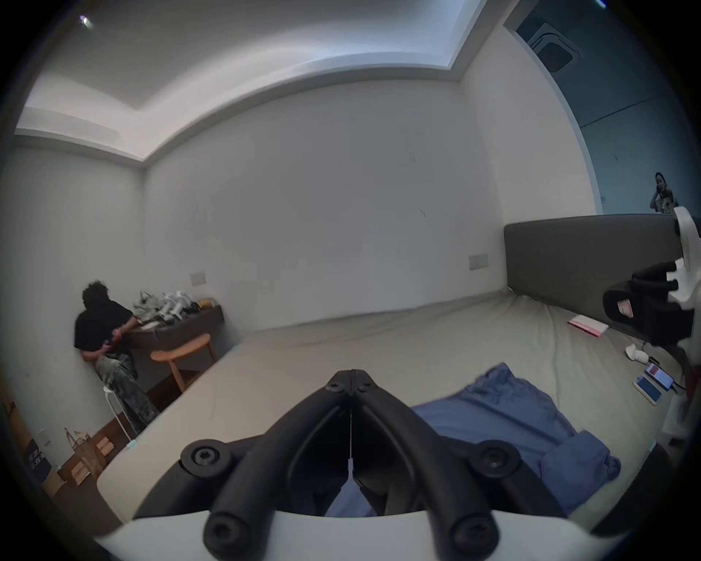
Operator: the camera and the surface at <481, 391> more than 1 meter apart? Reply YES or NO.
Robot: NO
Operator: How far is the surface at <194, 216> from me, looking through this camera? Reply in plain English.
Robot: The estimated depth of the surface at <194, 216> from the camera is 1.3 meters.
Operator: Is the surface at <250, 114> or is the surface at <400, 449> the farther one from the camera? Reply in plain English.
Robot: Of the pair the surface at <250, 114> and the surface at <400, 449>, the one farther out is the surface at <250, 114>.
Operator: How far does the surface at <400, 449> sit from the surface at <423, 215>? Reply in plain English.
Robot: The distance from the surface at <423, 215> to the surface at <400, 449> is 1.4 meters.
